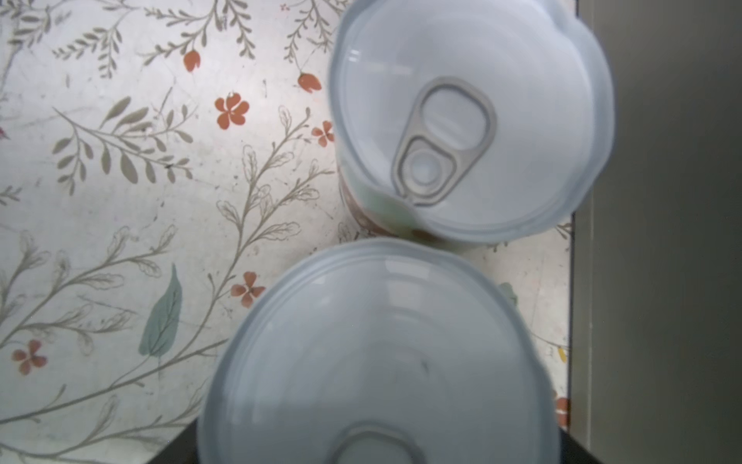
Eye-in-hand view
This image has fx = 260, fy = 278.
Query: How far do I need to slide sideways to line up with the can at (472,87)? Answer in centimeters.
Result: Right: 2.8 cm
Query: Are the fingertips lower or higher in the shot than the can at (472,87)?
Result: Lower
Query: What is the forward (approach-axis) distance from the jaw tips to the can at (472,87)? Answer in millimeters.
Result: Approximately 15 mm
